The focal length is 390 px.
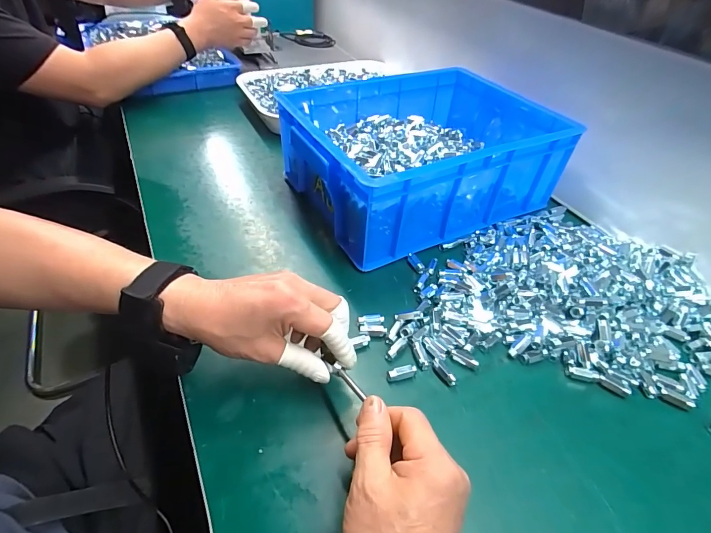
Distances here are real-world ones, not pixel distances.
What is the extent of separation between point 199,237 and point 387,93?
36.4 cm

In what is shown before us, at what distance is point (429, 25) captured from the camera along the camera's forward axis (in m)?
0.822

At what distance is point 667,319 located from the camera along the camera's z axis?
431mm

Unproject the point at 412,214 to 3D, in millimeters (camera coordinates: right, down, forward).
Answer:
(67, -61, 460)

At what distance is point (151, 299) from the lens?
0.979ft

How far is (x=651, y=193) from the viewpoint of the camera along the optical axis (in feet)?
1.683

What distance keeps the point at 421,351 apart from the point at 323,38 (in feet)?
3.197

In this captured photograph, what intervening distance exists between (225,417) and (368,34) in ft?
3.433

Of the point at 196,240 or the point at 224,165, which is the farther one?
the point at 224,165

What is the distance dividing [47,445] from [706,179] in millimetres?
847

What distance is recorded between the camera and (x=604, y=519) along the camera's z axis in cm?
30.0

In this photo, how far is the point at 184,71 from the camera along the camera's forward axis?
2.644 ft

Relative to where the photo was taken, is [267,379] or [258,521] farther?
[267,379]

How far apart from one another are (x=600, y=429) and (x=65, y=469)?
1.859 ft

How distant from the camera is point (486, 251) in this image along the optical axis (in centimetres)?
49.1

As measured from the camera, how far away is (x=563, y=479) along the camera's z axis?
0.321 metres

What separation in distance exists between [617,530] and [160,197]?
62.1cm

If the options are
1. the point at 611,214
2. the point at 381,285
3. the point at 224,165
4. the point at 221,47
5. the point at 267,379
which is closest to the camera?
the point at 267,379

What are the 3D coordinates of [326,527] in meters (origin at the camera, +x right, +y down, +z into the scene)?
(-0.021, 0.190, 0.285)

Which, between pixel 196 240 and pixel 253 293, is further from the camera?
pixel 196 240

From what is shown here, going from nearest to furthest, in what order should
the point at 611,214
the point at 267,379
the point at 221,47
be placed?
the point at 267,379
the point at 611,214
the point at 221,47

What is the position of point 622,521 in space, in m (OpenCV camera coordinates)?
(0.203, 0.195, 0.299)

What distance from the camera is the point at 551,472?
32.4cm
